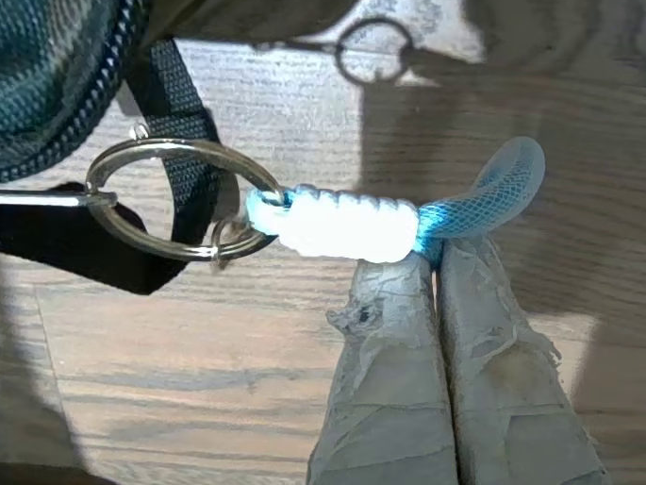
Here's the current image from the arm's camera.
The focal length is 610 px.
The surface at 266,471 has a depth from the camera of 0.37 m.
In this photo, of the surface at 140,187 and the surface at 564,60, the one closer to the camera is the surface at 564,60.
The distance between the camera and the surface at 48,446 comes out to 0.38 m.
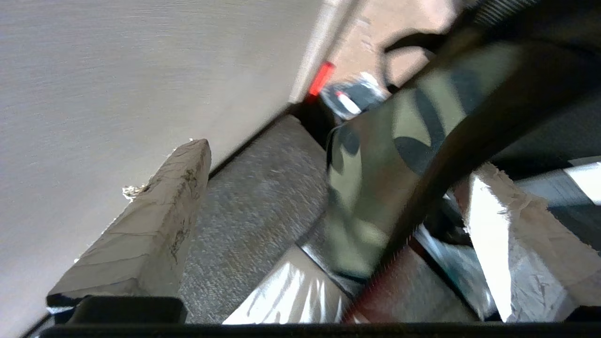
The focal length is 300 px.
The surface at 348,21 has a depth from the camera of 0.48 m.
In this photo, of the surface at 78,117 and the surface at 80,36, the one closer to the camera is the surface at 80,36.
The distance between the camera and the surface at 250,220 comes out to 0.73 m.
